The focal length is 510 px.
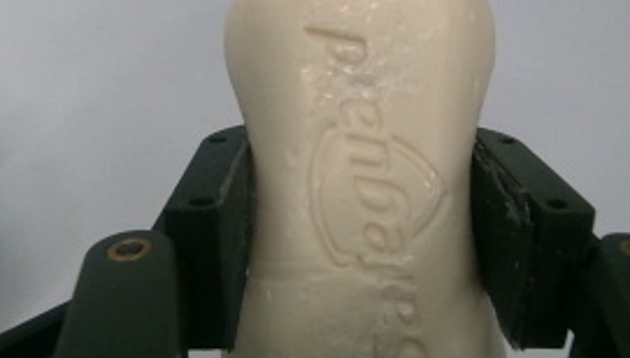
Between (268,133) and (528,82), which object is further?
(528,82)

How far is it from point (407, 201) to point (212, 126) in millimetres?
133

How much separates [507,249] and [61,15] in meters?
0.213

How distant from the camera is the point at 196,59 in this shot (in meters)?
0.216

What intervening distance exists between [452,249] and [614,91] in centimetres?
16.9

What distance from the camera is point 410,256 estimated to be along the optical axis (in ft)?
0.296

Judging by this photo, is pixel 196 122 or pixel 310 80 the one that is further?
pixel 196 122

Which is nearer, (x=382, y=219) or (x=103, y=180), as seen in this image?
(x=382, y=219)

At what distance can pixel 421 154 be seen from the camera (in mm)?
92

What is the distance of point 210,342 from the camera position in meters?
0.083

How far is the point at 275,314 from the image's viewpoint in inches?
3.61

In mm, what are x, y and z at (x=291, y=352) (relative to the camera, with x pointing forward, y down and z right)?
(90, 31, -4)

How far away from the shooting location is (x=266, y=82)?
0.310 ft

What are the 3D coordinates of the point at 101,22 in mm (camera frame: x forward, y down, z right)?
(220, -68, -92)

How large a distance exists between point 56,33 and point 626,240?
0.735 feet

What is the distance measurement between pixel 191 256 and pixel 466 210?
0.052 m

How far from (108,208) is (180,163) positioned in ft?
0.106

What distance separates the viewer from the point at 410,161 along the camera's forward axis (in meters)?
0.092

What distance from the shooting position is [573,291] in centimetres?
7.9

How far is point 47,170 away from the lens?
20.1 cm

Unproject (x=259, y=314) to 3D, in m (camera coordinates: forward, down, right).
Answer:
(0.093, 0.025, -0.010)
